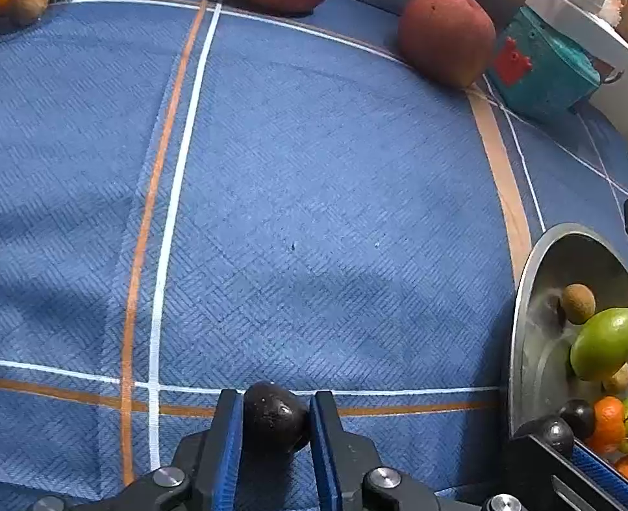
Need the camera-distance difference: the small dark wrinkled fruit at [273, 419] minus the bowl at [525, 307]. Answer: Around -50 mm, I think.
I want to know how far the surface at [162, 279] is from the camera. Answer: About 141 mm.
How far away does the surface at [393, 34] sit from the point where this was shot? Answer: That's 287 mm.
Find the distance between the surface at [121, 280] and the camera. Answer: I'd estimate 134 mm.
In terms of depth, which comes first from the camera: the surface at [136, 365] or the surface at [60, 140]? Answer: It looks like the surface at [136, 365] is nearer.
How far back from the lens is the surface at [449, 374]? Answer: 172 mm.
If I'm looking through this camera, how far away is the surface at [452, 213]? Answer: I'd estimate 215 mm.
